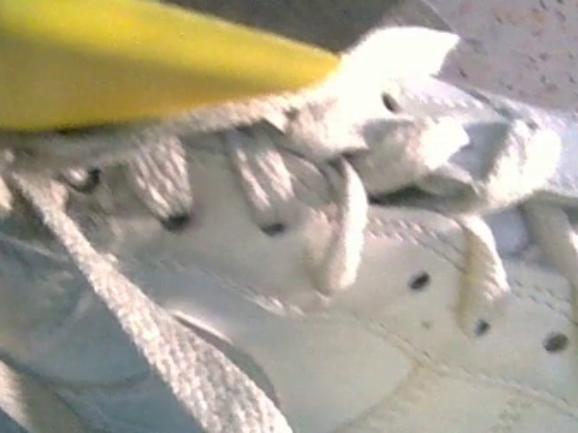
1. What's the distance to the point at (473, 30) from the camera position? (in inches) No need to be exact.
Close to 8 inches.
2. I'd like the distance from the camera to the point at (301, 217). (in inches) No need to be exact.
Maybe 4 inches.
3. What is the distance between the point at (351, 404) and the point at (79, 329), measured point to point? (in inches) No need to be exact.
Somewhere around 2 inches.
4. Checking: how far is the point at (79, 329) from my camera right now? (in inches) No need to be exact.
Looks like 4 inches.
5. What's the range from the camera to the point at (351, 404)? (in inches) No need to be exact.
Roughly 4 inches from the viewpoint.
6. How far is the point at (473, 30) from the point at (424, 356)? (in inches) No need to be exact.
Around 5 inches.
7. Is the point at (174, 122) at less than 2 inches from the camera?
No.
